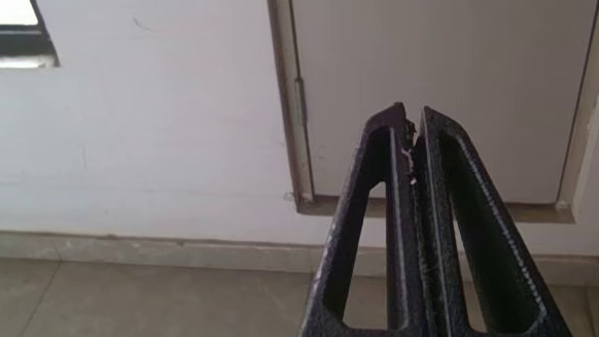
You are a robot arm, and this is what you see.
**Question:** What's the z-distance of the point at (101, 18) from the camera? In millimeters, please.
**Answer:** 1162 mm.

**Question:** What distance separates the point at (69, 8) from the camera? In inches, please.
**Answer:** 45.6 in or so.

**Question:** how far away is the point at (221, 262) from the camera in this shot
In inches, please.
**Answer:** Approximately 60.0 in.

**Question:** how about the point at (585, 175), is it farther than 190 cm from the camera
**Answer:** No

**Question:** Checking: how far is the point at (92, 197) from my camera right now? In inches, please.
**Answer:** The point at (92, 197) sits about 57.9 in away.

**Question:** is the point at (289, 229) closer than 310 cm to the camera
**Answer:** Yes

